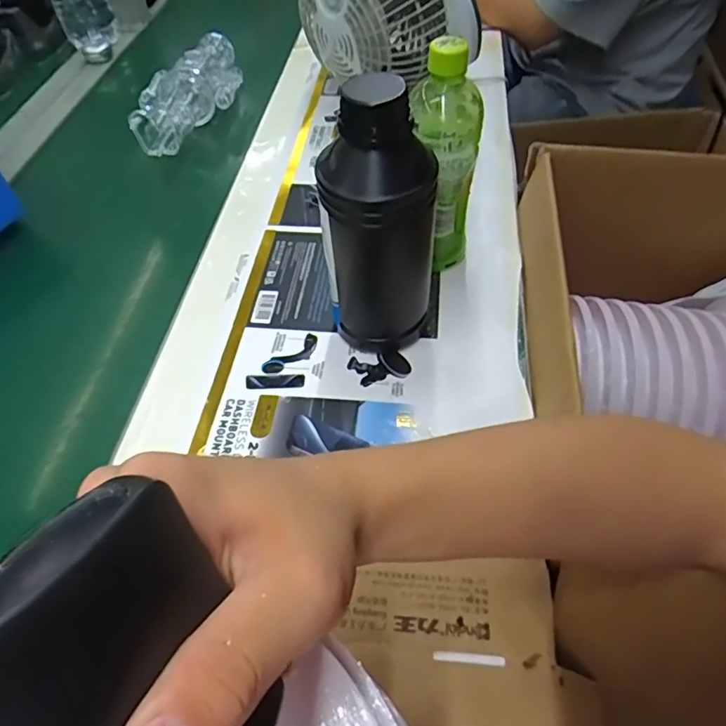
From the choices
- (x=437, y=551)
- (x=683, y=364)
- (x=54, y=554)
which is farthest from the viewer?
(x=683, y=364)

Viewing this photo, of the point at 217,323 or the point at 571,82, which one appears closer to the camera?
the point at 217,323

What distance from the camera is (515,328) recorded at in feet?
1.64

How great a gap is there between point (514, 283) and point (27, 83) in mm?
872

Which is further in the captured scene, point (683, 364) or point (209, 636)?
point (683, 364)

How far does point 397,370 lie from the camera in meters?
0.48

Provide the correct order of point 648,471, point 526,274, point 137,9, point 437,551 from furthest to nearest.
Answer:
point 137,9 → point 526,274 → point 648,471 → point 437,551

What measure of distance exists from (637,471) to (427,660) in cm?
17.7

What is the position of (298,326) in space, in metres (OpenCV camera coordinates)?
(-0.062, -0.036, 0.517)

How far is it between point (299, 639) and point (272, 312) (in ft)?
1.36

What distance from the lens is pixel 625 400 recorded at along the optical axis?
1.544ft

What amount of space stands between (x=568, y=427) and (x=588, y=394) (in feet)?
0.70

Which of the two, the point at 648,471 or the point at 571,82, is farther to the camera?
the point at 571,82

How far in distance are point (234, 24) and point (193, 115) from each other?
2.886 feet

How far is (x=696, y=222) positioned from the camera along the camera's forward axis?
1.876 feet

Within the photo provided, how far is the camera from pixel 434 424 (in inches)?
17.35

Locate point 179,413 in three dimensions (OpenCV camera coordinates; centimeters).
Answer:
(-16.0, 4.4, 46.8)

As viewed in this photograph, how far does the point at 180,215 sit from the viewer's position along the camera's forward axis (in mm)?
778

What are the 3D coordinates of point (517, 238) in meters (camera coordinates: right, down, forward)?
(0.166, -0.133, 0.573)

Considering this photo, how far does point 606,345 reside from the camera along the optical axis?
486mm

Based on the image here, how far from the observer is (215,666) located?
0.13 meters

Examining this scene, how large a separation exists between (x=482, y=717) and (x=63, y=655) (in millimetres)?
290

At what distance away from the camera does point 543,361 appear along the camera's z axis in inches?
17.75
